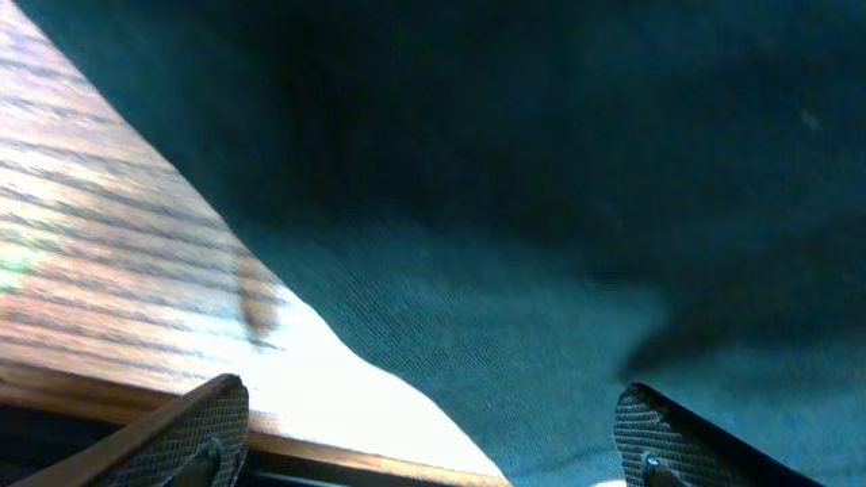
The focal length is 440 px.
Relative to where the gripper currently aims, the cloth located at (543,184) lies 20 millimeters right and 48 millimeters up.
